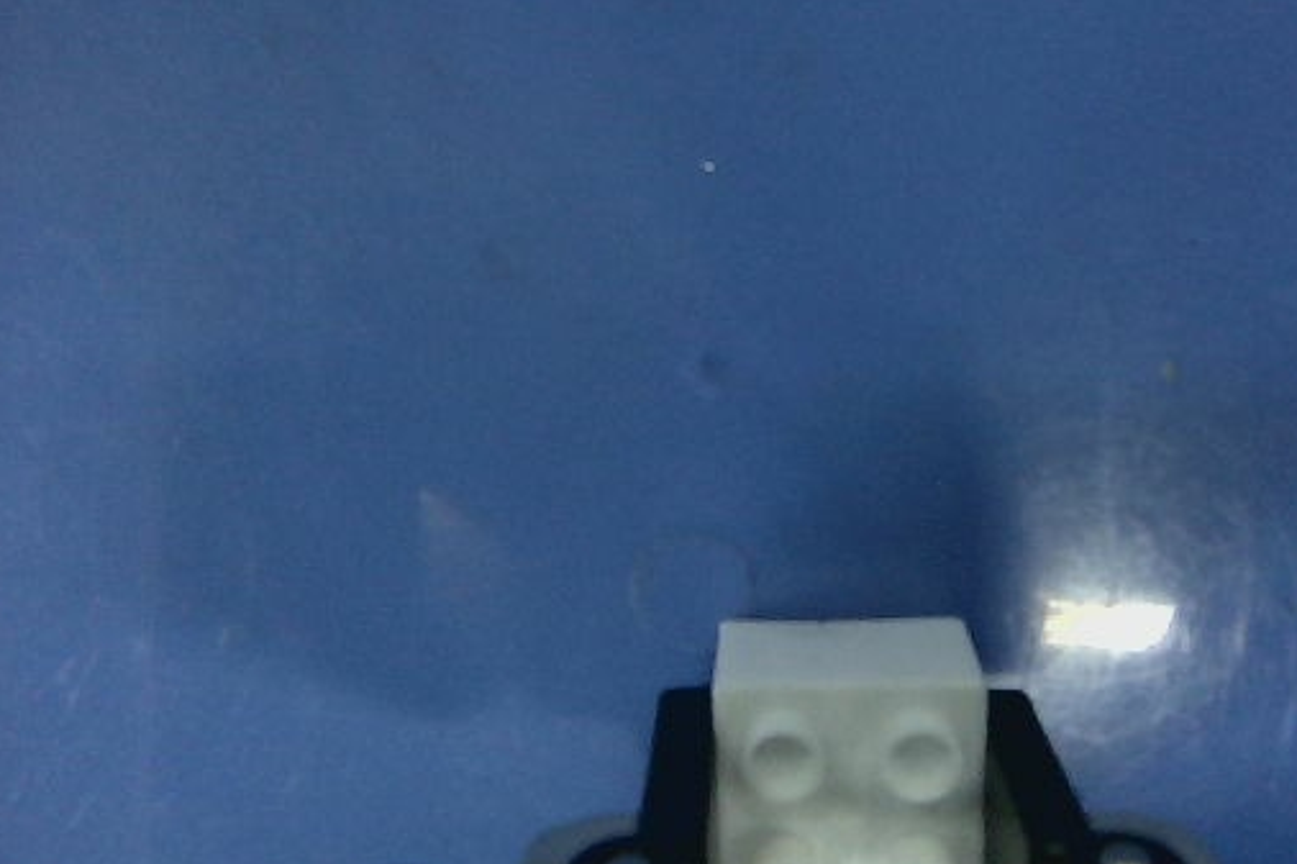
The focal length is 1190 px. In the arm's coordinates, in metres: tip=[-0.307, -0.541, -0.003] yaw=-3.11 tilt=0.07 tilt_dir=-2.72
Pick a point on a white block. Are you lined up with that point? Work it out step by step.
White block: pixel (849, 719)
Where the gripper would land: (855, 751)
Error right in the picture ~ -0.004 m
Error up in the picture ~ 0.013 m
Picture right, in the arm's axes = (cos(yaw), sin(yaw)) = (cos(-3.11), sin(-3.11)) = (-1.000, -0.032)
Picture up, in the arm's axes = (-sin(yaw), cos(yaw)) = (0.032, -1.000)
Move = error right * picture right + error up * picture up = -0.004 * (-1.000, -0.032) + 0.013 * (0.032, -1.000) = (0.004, -0.013) m
Target = tip + move = (-0.307, -0.541) + (0.004, -0.013) = (-0.303, -0.554) m
Distance to move = sqrt(0.004**2 + (-0.013)**2) = 0.014 m
Lined up (within 0.02 m)? 0.014 < 0.02, so yes
